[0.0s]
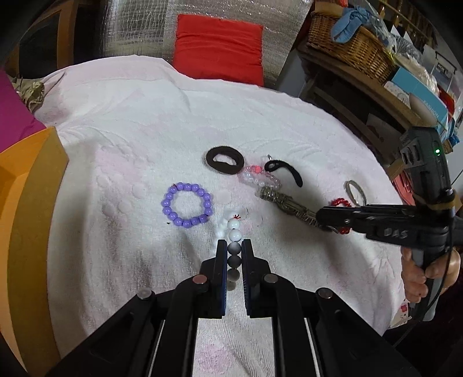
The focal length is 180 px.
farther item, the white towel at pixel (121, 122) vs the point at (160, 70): The point at (160, 70)
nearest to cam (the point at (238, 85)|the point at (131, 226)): The point at (131, 226)
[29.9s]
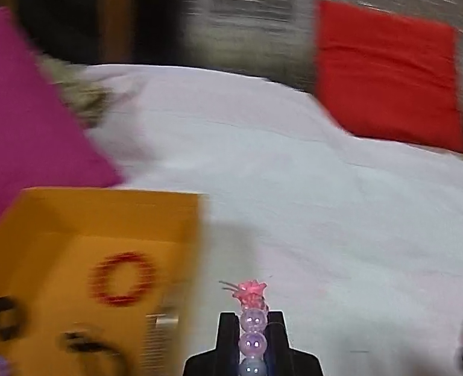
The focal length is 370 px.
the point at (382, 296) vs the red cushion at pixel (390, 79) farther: The red cushion at pixel (390, 79)
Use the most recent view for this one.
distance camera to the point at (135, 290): 31.4 centimeters
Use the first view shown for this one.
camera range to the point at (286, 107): 45.4 centimeters
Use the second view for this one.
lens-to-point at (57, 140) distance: 43.5 centimeters
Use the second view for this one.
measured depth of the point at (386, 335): 29.4 centimeters
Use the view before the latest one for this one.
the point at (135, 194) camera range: 17.9 centimeters
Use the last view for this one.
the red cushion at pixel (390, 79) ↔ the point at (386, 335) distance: 69.3 centimeters
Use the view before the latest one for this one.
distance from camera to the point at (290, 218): 20.8 centimeters
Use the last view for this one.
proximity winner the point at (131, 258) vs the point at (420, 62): The point at (131, 258)
